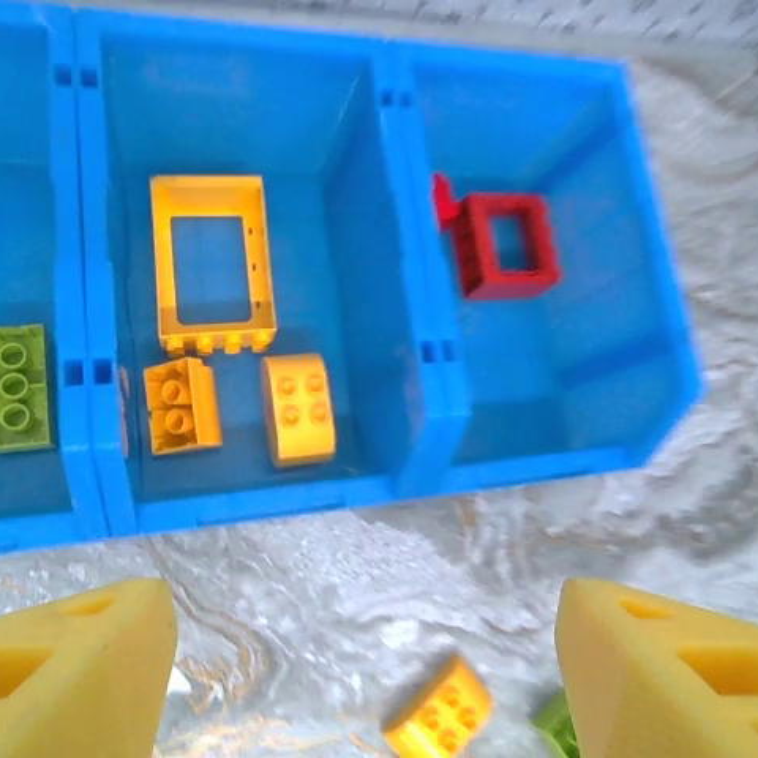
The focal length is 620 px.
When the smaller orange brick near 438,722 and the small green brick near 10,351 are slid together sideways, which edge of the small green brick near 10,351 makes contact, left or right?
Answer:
right
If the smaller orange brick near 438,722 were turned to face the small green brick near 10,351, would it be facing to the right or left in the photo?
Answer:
left
